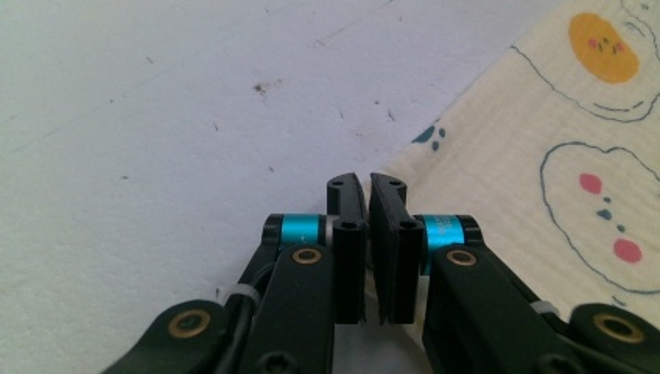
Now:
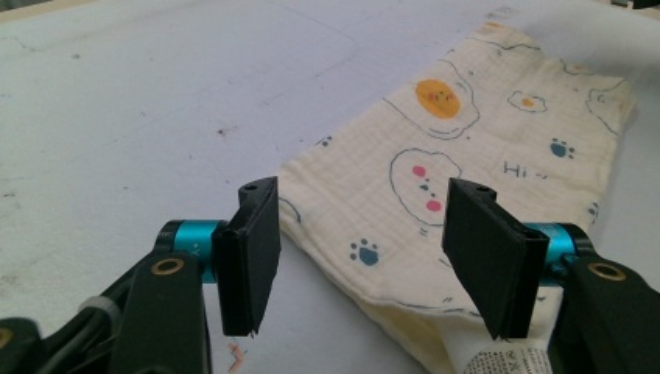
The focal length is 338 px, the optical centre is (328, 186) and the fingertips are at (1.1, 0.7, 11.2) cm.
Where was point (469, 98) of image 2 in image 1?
[651, 47]
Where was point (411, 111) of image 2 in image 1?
[562, 72]
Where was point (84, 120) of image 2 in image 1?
[71, 70]
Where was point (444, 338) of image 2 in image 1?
out of view
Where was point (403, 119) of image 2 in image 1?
[550, 90]
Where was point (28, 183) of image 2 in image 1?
out of view
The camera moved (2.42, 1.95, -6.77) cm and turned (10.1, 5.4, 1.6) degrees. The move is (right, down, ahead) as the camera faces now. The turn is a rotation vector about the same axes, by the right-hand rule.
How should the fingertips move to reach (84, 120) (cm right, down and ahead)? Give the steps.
Same point in image 1: (71, 70)
Lens distortion: small
Corrected for the turn = (71, 70) rotated by (-10.1, -5.4, -1.6) degrees = (27, 135)
Disparity in x = 27 - 84 = -57 px
Pixels from centre = 27 - 328 = -301 px
Depth = (focal length * move right - pixels from centre * move ahead) / disparity = (338 * 2.42 - (-301) * (-6.77)) / (-57) = (817.96 - 2037.77) / (-57) = -1219.81 / (-57) = 21.4 cm
Right of the camera ≈ -15.6 cm
Down from the camera ≈ -4.2 cm
Offset = (right, down, depth) - fingertips = (-15.6, -4.2, 21.4) - (1.1, 0.7, 11.2) = (-16.7, -4.9, 10.2) cm
Between the fingers? no
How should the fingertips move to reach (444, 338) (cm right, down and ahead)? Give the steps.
Same point in image 1: out of view, so can't triangulate
Estimated depth ≈ 12.3 cm
Right of the camera = (x - centre x) * depth / focal length = (444 - 328) * 12.3 / 338 = 4.2 cm
Down from the camera = (y - centre y) * depth / focal length = (338 - 186) * 12.3 / 338 = 5.5 cm
Offset = (right, down, depth) - fingertips = (4.2, 5.5, 12.3) - (1.1, 0.7, 11.2) = (3.1, 4.8, 1.1) cm
Between the fingers? no
